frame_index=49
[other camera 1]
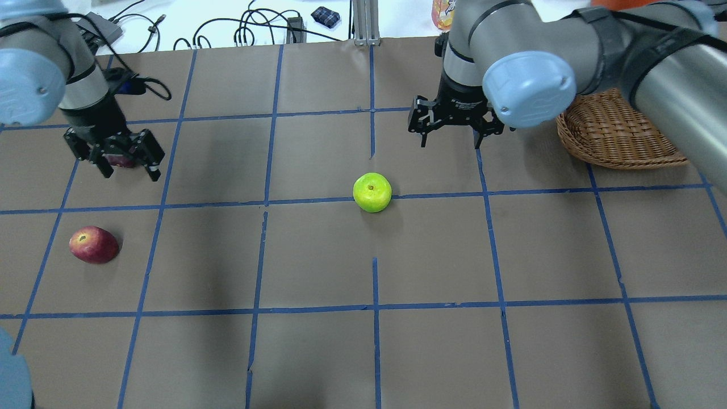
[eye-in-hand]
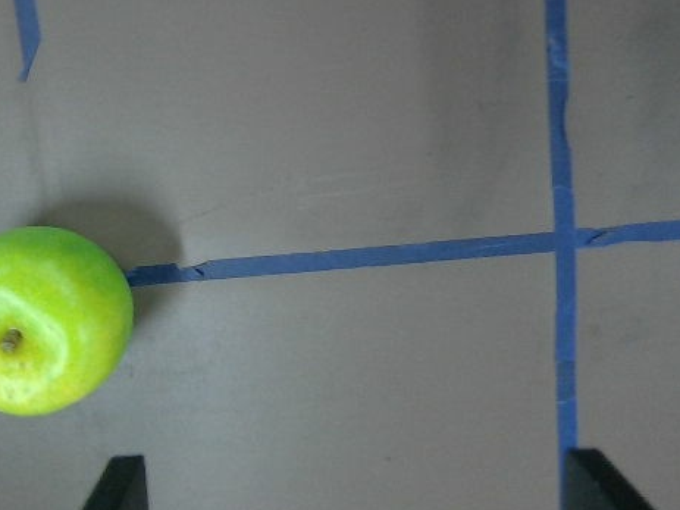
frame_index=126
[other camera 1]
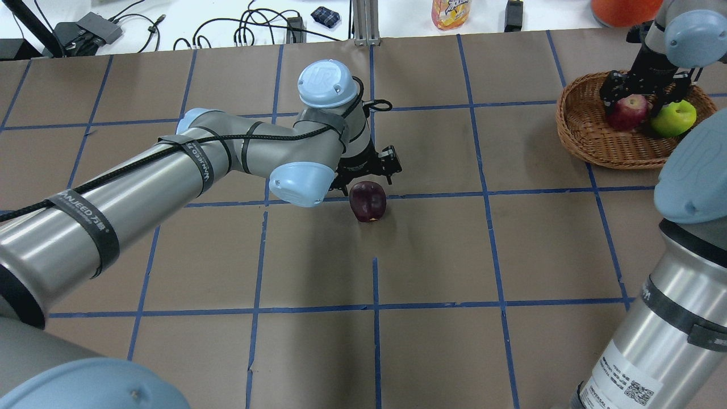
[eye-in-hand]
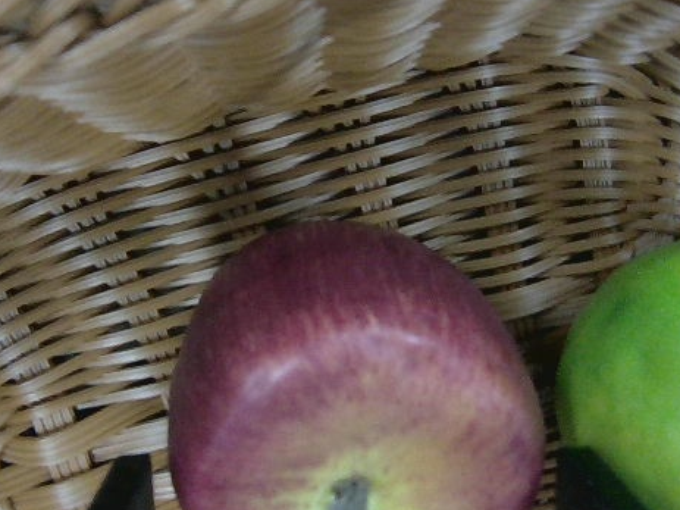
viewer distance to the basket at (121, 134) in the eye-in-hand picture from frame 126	13.9cm
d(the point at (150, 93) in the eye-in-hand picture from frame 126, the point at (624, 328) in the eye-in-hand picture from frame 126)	11.3cm
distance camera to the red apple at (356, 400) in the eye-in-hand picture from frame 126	11.6cm
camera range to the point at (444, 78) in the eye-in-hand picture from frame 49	31.6cm
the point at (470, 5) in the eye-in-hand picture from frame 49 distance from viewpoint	30.9cm
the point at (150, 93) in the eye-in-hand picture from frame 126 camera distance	12.4cm
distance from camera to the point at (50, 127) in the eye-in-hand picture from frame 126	12.3cm
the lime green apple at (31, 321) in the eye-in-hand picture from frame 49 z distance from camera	27.6cm
